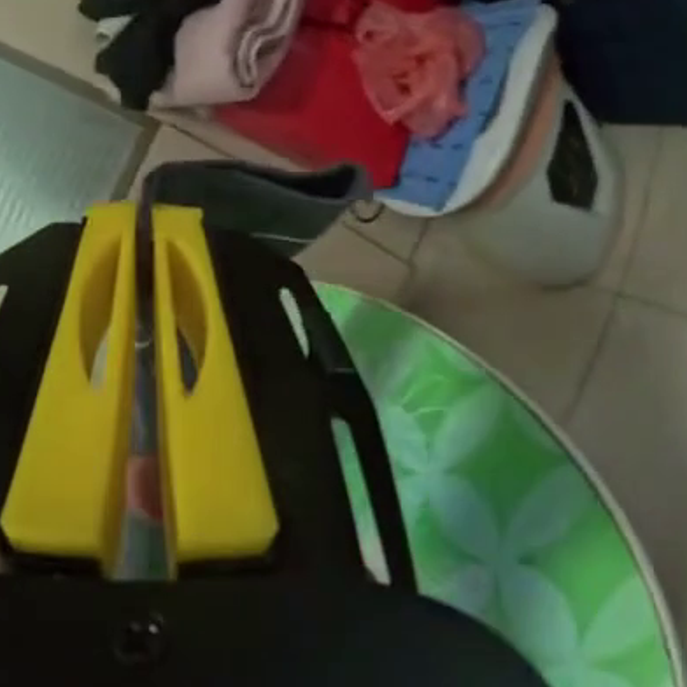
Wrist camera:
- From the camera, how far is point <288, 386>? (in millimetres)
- 83 mm
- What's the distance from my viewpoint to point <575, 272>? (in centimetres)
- 94.7 cm
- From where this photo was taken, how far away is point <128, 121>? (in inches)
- 32.2 in
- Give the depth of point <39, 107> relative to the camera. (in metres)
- 0.702 m
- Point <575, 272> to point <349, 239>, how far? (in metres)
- 0.546 m
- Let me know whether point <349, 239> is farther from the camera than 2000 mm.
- Nope
